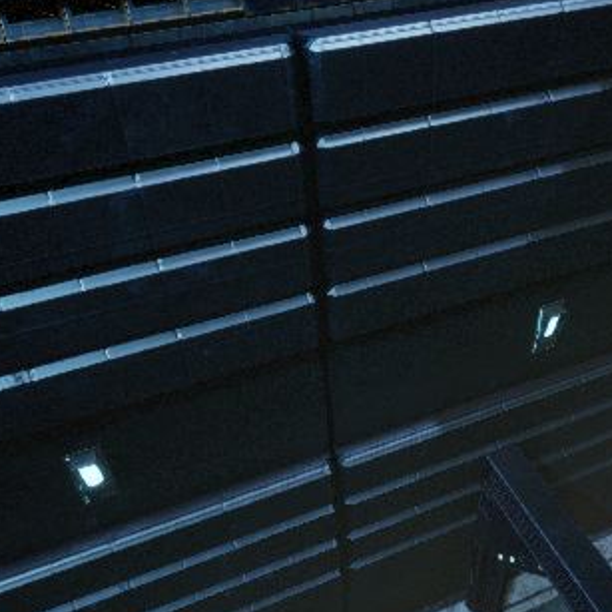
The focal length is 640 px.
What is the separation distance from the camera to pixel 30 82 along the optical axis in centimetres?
525

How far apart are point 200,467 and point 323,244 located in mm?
3636

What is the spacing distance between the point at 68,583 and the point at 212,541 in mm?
1897

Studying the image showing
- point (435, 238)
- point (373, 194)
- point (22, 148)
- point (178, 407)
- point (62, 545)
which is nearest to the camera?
point (22, 148)

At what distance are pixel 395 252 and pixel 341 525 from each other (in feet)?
18.0

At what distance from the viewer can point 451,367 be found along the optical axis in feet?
30.4

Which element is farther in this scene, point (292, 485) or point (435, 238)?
point (292, 485)

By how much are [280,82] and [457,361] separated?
201 inches

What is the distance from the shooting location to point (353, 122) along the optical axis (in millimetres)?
6452

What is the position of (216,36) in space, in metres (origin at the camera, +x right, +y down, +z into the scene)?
(-0.80, -2.45, 5.76)

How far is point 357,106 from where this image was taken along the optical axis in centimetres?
613

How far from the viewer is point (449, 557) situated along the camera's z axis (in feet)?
41.4

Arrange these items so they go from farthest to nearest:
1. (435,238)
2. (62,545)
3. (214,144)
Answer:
(62,545)
(435,238)
(214,144)

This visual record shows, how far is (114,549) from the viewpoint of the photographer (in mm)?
8780

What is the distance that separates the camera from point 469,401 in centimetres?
988

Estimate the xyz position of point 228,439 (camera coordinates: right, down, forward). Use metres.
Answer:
(-0.99, 1.74, 8.57)

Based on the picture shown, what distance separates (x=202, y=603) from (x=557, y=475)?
6638 millimetres

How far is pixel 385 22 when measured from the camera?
5.98m

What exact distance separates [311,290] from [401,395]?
104 inches

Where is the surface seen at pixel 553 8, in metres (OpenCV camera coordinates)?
(2.52, -3.03, 6.20)

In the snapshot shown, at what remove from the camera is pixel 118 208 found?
5.98 metres

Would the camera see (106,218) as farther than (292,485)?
No

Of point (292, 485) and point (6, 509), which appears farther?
point (292, 485)
